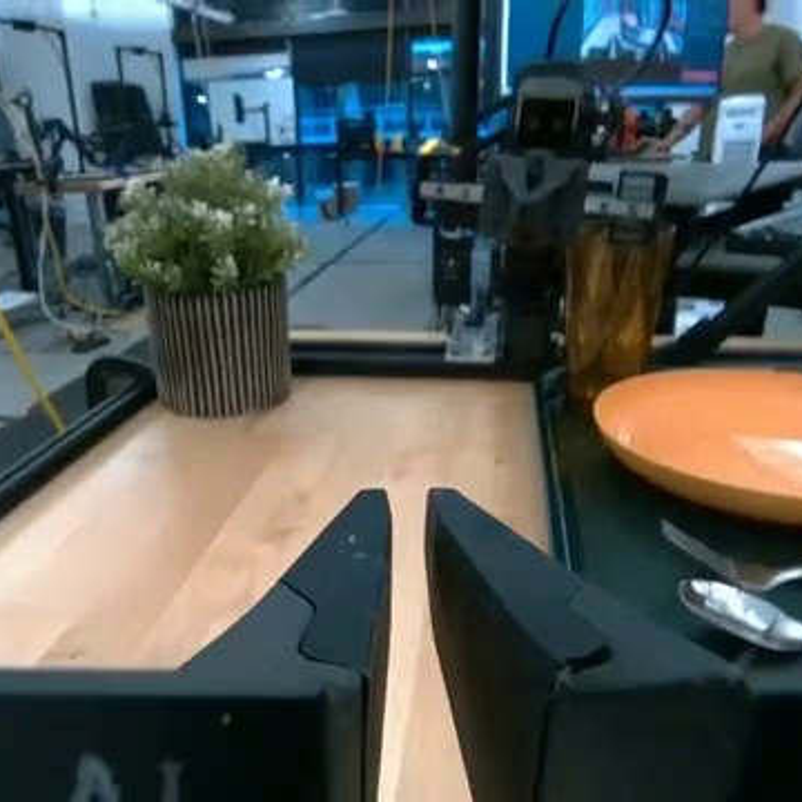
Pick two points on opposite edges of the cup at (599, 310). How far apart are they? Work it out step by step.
Real span ≈ 7.5 cm
Endpoints: (566, 310), (658, 310)
Span in the image = 658 - 566 = 92 px
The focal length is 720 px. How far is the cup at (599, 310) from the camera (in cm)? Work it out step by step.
Depth = focal length · real span / span in the image = 720 · 7.5 / 92 = 58.7 cm
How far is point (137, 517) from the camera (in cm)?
49.4
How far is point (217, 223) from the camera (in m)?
0.58
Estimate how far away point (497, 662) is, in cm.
7.1
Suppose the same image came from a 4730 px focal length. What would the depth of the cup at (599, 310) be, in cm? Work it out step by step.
Depth = focal length · real span / span in the image = 4730 · 7.5 / 92 = 385.6 cm
